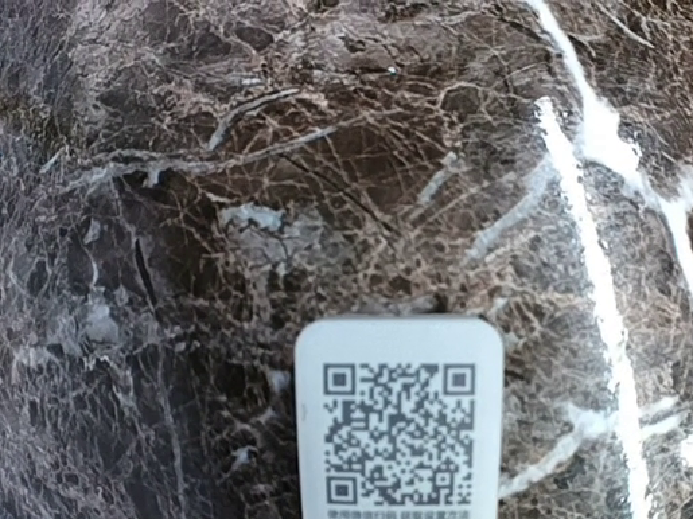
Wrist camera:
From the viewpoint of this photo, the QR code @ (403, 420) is eight centimetres away.
